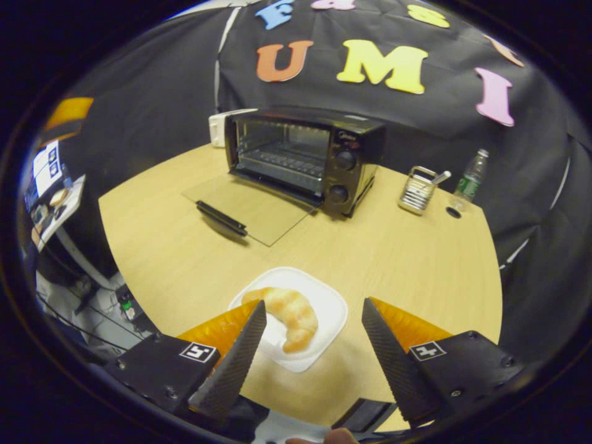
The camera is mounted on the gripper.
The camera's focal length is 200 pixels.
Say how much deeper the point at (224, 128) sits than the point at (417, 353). 0.364m
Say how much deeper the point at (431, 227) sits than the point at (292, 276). 0.092m
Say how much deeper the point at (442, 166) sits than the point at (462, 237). 0.221m
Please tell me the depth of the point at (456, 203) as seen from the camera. 0.458m
